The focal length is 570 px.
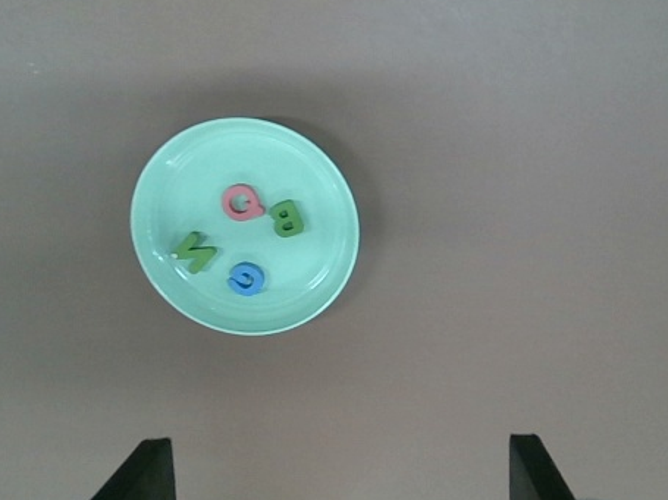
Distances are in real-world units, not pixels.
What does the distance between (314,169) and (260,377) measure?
0.22 m

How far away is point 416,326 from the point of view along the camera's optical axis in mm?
546

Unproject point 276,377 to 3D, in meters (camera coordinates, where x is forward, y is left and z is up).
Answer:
(0.576, 0.056, -0.127)

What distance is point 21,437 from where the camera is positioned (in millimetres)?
625

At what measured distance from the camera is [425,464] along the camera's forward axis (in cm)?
59.6

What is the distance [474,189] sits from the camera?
498 millimetres

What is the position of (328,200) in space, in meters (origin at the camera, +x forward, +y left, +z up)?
(0.507, 0.004, 0.045)

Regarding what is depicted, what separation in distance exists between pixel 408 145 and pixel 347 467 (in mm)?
344

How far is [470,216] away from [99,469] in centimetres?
47.6

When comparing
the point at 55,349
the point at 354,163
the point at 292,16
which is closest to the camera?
the point at 292,16

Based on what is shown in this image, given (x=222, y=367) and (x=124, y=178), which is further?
(x=222, y=367)

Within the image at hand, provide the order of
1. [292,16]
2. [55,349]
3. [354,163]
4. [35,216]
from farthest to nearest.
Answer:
[55,349]
[35,216]
[354,163]
[292,16]

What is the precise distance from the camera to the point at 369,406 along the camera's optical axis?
0.58m

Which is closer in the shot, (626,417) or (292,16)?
(292,16)

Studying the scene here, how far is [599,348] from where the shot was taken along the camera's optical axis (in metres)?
0.54

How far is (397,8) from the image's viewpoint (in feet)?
1.50

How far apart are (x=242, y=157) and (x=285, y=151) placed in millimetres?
38

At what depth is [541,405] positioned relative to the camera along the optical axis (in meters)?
0.56

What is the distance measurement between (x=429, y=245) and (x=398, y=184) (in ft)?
0.21

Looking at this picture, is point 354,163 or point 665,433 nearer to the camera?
point 354,163

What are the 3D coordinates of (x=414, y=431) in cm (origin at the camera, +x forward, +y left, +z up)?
(58.4, -8.4, -18.8)

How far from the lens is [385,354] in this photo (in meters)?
0.56

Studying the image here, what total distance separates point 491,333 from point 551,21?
28.6 centimetres
